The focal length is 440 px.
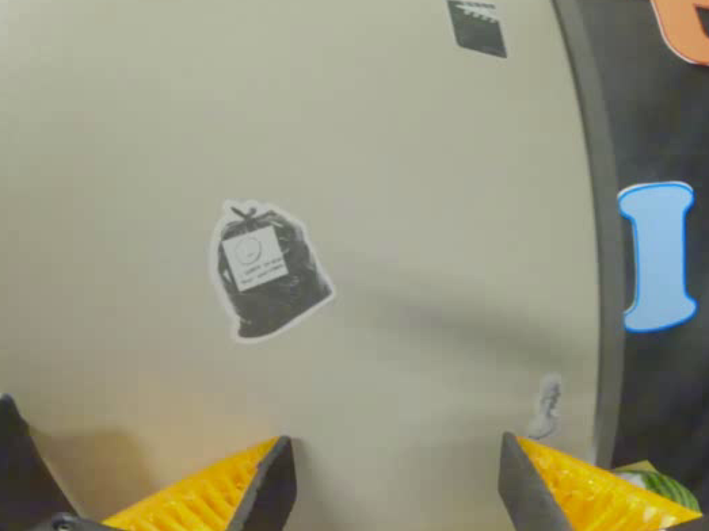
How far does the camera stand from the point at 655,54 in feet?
2.022

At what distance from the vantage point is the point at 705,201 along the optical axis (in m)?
0.634

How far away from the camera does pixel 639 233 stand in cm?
69.0

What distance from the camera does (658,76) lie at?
2.050ft

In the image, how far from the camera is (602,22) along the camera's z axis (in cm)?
63.9

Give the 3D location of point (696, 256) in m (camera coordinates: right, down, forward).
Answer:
(0.637, -0.021, 0.657)

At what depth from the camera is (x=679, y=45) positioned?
59.2 cm

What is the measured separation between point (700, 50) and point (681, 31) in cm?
5.9

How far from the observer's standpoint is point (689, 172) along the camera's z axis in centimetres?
63.8

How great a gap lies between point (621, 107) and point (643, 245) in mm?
302

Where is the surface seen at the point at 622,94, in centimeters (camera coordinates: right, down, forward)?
(48.6, -37.2, 65.7)

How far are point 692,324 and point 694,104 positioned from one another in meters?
0.498

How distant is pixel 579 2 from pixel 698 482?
1290 millimetres

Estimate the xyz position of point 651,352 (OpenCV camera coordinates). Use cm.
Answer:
(57.3, 19.8, 71.2)

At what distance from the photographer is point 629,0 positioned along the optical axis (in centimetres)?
60.7

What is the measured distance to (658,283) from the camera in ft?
2.265
